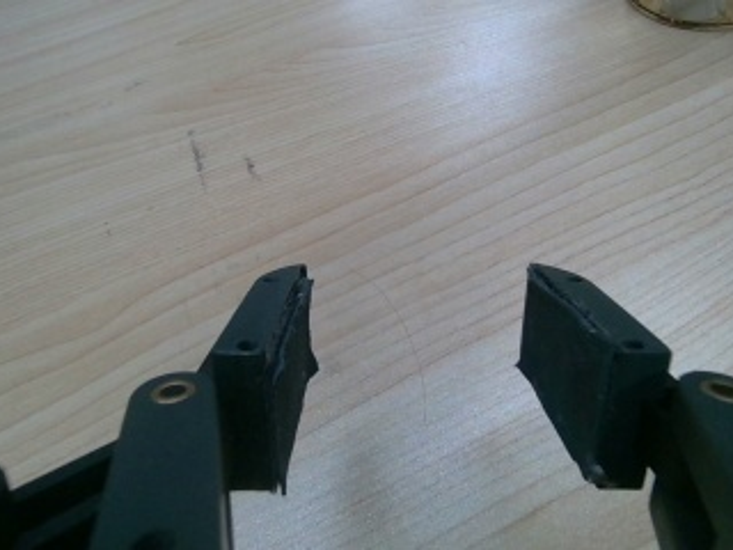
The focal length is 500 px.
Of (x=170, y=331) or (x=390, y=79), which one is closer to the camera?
(x=170, y=331)

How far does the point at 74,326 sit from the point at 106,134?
0.108 meters

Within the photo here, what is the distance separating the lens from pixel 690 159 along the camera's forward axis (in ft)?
0.614

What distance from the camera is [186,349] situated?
16.8 centimetres

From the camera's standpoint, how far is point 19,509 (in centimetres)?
6.0

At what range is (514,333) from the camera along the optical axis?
6.16 inches

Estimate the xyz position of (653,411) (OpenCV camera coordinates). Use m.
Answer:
(0.042, 0.020, 0.072)

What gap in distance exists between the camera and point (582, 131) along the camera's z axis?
0.202 m

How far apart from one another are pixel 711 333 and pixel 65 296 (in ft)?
0.727

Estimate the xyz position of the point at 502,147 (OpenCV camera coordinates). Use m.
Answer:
(0.056, -0.052, 0.203)

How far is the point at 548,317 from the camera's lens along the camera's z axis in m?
0.092

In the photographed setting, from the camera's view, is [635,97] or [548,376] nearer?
[548,376]

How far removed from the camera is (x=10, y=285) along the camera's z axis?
194 millimetres

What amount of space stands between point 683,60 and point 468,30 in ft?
0.324

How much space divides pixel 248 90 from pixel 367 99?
0.062m

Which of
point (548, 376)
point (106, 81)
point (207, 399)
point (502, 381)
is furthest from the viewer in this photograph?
point (106, 81)

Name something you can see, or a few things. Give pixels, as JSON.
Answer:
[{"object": "amber glass cup", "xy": [704, 8]}]

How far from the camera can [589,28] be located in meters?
0.240
